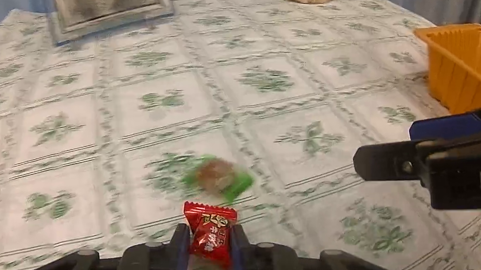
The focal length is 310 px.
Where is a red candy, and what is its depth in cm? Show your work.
Pixel: (210, 235)
Edge pixels: (203, 257), (211, 205)
Apparent size = √((211 - 203)² + (257 - 205)²) = 53 px
True size ≈ 2.8 cm
Depth = focal length · true size / apparent size = 310 · 2.8 / 53 = 16.4 cm
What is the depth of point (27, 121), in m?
0.27
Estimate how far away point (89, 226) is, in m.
0.19
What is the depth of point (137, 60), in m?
0.33
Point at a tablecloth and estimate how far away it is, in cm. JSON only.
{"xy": [260, 110], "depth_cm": 25.7}
